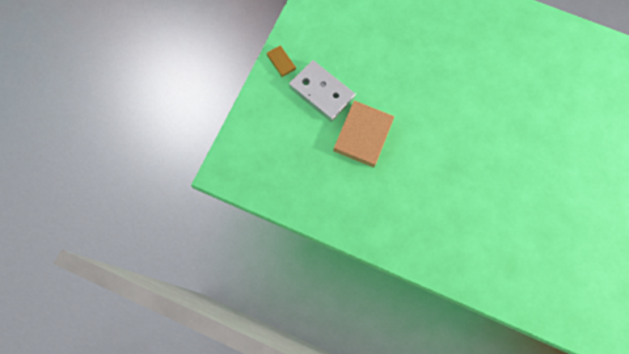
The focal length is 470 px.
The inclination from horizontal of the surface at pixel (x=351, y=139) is 0°.
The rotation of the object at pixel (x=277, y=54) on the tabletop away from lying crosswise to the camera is 57°.
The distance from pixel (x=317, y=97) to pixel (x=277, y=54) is 0.14 meters.
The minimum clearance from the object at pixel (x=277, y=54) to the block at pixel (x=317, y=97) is 0.02 meters.
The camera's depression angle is 73°.
